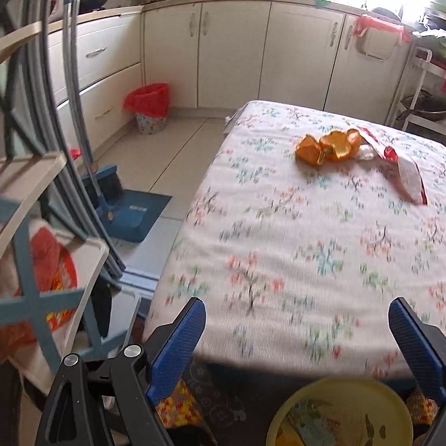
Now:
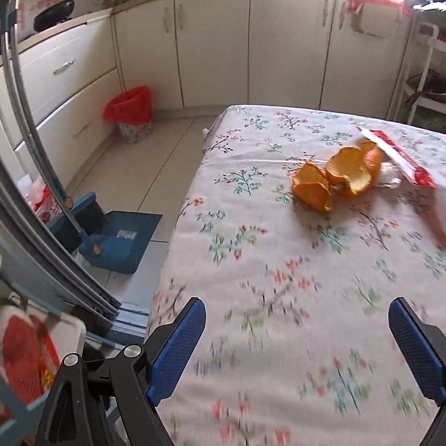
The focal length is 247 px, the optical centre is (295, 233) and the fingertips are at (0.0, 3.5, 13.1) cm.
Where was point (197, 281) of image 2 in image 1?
[226, 190]
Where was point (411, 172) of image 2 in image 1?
[382, 150]
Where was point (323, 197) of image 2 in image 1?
[316, 155]
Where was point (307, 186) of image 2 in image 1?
[306, 147]
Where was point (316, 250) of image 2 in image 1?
[309, 185]
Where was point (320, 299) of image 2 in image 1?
[310, 209]
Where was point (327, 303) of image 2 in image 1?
[314, 211]
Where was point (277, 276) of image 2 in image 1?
[282, 194]
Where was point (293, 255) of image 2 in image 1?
[293, 185]
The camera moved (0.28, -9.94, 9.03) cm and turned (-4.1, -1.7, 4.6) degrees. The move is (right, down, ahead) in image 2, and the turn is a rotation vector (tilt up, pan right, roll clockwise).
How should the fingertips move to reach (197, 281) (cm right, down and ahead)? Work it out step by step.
Match in image 1: (226, 190)
Lens distortion: small
Without the rotation = (226, 190) rotated by (4.1, 1.7, -4.6) degrees = (229, 177)
Disparity in y = 177 - 281 = -104 px
Pixels from centre = 177 - 233 = -56 px
Depth = (focal length * move down - pixels from centre * move ahead) / disparity = (247 * (-9.94) - (-56) * 9.03) / (-104) = (-2455.18 - (-505.68)) / (-104) = -1949.5 / (-104) = 18.7 cm
Right of the camera ≈ -8.0 cm
Down from the camera ≈ 4.0 cm
From the fingertips = (right, down, depth) - fingertips = (-8.0, 4.0, 18.7) - (0.0, 3.5, 13.1) = (-8.0, 0.5, 5.6) cm
Would closing now pinch that exact spot? no
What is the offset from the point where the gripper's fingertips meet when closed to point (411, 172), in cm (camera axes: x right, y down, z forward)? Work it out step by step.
Match in image 1: (382, 150)
Lens distortion: too large to triangulate
Depth ≈ 27.2 cm
Right of the camera ≈ 14.1 cm
Down from the camera ≈ -7.4 cm
From the fingertips = (right, down, depth) - fingertips = (14.1, -7.4, 27.2) - (0.0, 3.5, 13.1) = (14.1, -10.9, 14.1) cm
Would closing now pinch that exact spot? no
